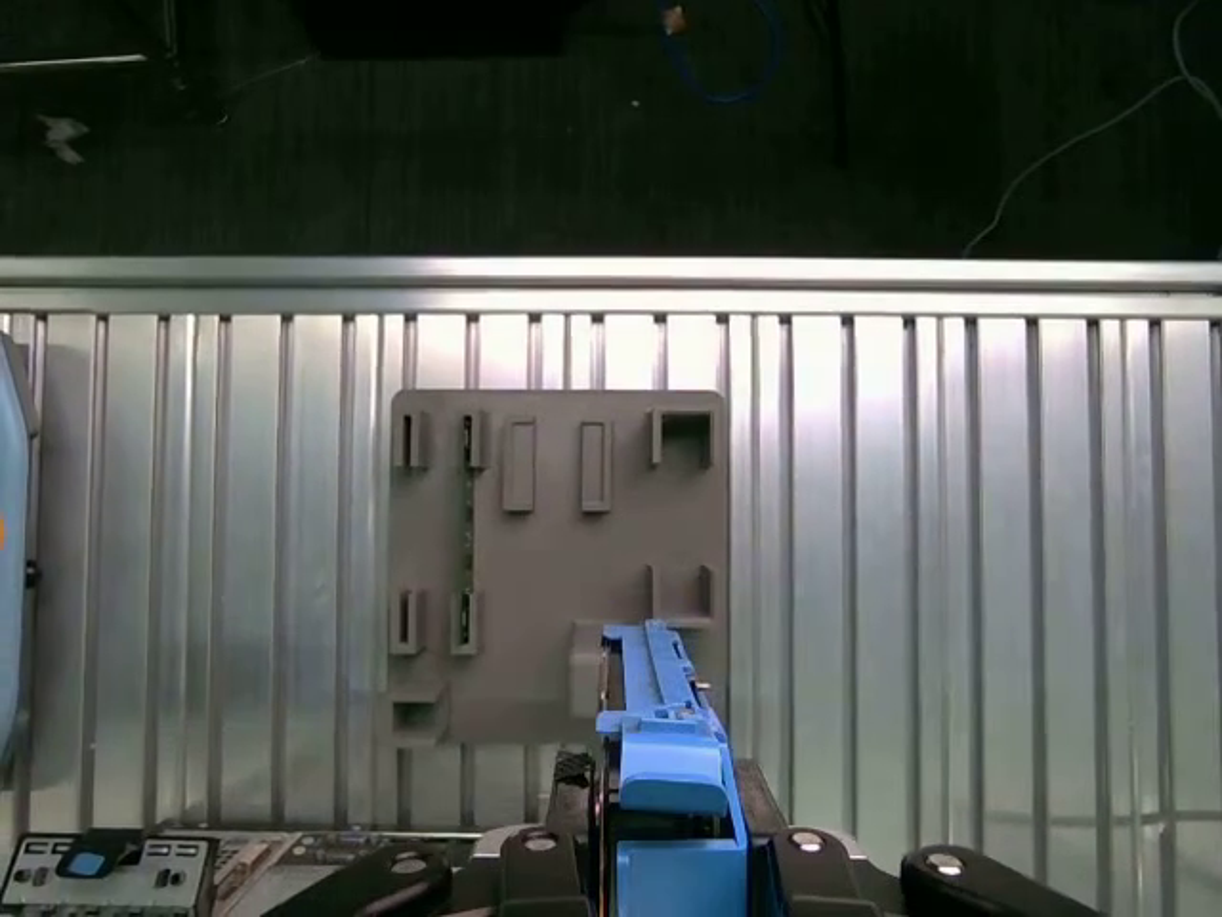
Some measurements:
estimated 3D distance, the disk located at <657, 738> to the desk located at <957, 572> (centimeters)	39.8
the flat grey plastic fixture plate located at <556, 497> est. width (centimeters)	20.4
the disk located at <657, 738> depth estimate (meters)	0.136
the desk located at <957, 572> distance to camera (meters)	0.474
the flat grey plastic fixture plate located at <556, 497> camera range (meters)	0.463
